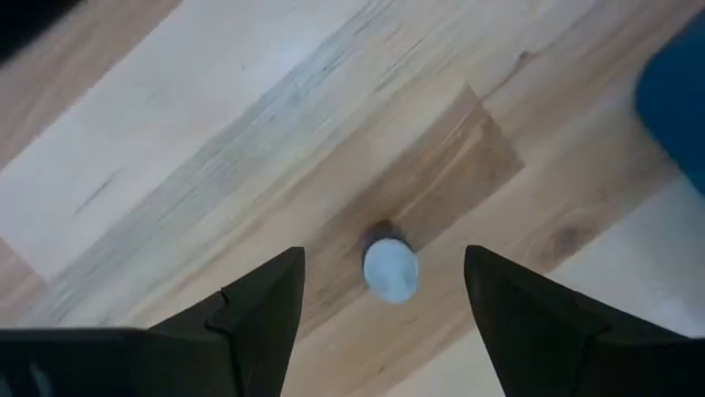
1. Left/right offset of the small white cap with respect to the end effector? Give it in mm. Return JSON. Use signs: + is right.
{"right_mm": 2}
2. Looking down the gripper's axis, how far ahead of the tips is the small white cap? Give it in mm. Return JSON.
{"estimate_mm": 13}
